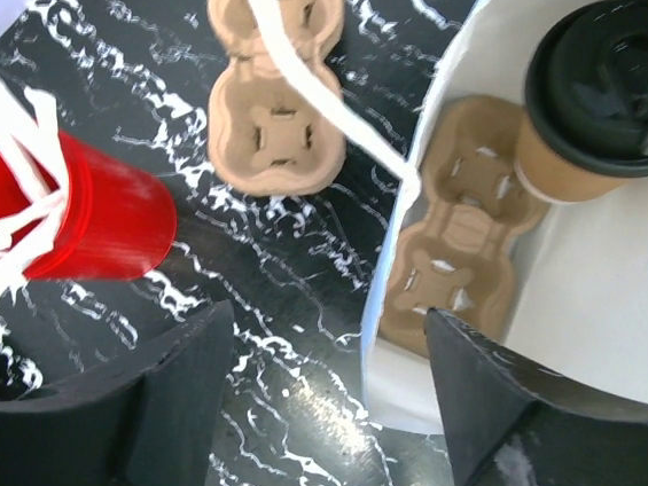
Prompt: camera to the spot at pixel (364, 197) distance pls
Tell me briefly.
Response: Estimated at 41.1 cm.

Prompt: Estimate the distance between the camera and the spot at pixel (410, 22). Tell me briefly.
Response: 41.9 cm, roughly.

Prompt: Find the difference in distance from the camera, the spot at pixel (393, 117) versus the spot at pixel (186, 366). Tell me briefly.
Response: Close to 31.1 cm.

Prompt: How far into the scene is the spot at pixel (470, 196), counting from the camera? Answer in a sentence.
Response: The spot at pixel (470, 196) sits about 37.4 cm away.

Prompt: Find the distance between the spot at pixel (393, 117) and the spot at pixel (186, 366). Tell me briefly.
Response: ~35.6 cm

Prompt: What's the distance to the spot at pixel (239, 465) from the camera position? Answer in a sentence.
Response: I'd say 40.2 cm.

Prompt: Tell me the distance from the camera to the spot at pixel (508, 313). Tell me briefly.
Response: Roughly 36.4 cm.

